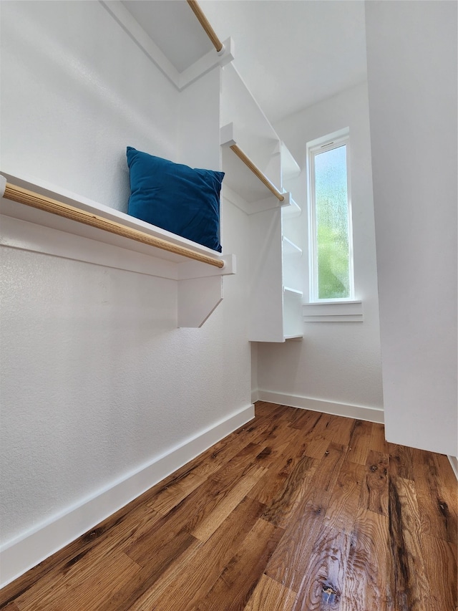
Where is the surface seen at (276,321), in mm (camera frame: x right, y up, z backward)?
(290, -96, -1565)

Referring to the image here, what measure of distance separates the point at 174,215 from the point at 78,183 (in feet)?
1.01

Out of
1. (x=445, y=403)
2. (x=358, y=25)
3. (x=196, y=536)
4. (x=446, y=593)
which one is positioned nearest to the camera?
(x=445, y=403)

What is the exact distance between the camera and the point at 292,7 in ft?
4.36

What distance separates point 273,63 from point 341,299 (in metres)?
1.56

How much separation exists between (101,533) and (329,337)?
5.10 ft

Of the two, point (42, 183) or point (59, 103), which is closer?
point (42, 183)

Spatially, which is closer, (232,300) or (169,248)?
(169,248)

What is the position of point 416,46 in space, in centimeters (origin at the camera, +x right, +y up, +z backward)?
(32, 44, -44)

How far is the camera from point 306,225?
193cm

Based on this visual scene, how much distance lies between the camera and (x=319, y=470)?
3.52ft

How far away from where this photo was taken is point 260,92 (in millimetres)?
1819

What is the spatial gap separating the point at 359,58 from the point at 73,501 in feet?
8.55

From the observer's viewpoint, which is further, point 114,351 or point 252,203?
point 252,203

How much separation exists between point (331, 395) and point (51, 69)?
205cm

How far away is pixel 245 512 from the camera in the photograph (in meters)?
0.83

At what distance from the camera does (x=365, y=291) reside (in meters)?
1.68

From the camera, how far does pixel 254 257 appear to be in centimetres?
167

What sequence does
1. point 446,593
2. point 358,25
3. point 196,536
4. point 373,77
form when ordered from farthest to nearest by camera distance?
1. point 358,25
2. point 196,536
3. point 446,593
4. point 373,77

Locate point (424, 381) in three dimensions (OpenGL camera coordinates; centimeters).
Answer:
(32, -13, -43)

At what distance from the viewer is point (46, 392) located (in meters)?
0.70

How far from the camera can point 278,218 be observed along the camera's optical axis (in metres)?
1.59

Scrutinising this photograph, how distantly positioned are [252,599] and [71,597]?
1.34ft
